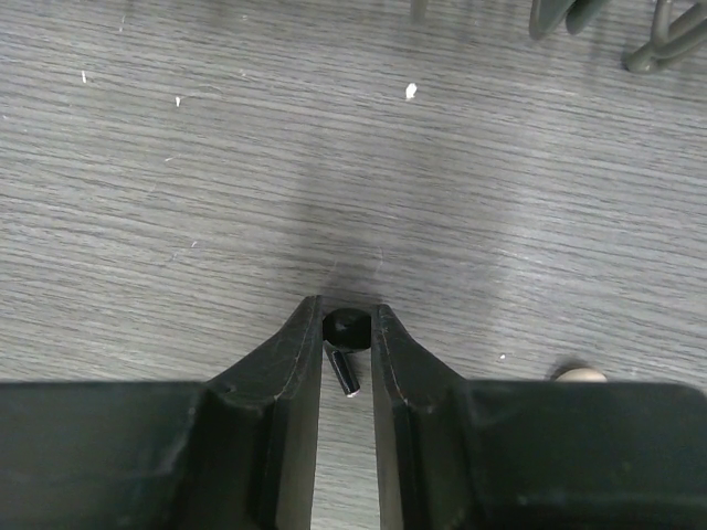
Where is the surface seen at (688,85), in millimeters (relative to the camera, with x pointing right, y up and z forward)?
(108, 58, 139)

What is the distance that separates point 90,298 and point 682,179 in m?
0.211

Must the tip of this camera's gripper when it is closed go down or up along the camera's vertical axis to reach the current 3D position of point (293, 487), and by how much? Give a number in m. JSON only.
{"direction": "down", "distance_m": 0.022}

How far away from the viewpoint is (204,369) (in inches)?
6.21

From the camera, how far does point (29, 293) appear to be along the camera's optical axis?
0.521 ft

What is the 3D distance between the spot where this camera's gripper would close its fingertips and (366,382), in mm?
26

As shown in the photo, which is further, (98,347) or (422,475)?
(98,347)

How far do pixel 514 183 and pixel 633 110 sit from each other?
0.147 ft

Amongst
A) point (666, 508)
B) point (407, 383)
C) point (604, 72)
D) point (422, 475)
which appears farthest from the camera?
point (604, 72)

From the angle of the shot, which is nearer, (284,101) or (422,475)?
(422,475)

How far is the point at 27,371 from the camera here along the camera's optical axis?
16.2 centimetres

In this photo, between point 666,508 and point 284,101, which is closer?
point 666,508

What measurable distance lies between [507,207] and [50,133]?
163 millimetres

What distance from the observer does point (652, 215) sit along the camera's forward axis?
14.4 cm

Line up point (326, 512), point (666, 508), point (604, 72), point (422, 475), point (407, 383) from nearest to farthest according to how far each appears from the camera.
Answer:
point (666, 508)
point (422, 475)
point (407, 383)
point (604, 72)
point (326, 512)

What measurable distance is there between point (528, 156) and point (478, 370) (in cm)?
7.5

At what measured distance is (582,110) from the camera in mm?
142

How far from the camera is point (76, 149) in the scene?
153 mm

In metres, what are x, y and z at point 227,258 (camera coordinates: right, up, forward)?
(-0.045, 0.002, 0.153)

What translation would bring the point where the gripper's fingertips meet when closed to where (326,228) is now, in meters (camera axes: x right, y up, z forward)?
(-0.007, 0.031, 0.001)

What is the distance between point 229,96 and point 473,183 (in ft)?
0.291

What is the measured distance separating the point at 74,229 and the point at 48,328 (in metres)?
0.039

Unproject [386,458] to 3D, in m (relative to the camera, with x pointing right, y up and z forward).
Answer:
(0.006, -0.036, 0.079)

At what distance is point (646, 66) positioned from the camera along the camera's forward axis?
0.137m

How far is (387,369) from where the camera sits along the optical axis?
89 mm

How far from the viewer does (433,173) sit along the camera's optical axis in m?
0.147

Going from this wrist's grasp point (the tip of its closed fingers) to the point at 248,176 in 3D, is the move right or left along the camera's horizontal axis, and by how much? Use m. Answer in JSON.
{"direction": "left", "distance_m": 0.034}
